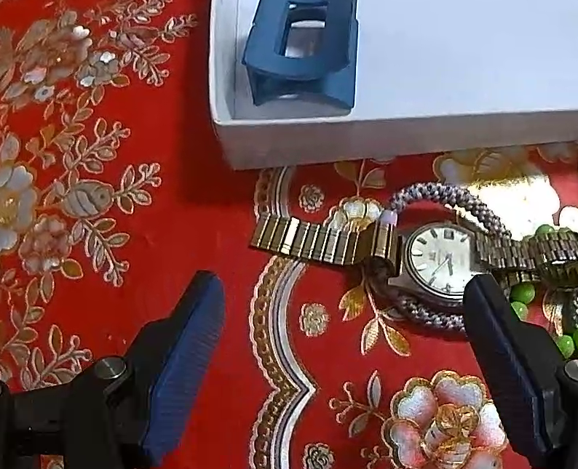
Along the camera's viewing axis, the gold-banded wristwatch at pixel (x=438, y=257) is 15.7 centimeters out.
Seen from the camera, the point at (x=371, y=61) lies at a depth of 20.8 centimeters.
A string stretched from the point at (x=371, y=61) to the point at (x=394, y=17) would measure 3.9 centimeters.
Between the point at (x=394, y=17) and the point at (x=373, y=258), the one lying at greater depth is the point at (x=394, y=17).
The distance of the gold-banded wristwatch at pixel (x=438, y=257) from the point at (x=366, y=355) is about 4.4 centimeters.
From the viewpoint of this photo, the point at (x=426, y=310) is 15.5 centimeters away.
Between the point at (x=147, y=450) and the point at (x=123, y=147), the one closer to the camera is the point at (x=147, y=450).
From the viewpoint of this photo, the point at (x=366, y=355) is 15.6 centimeters away.
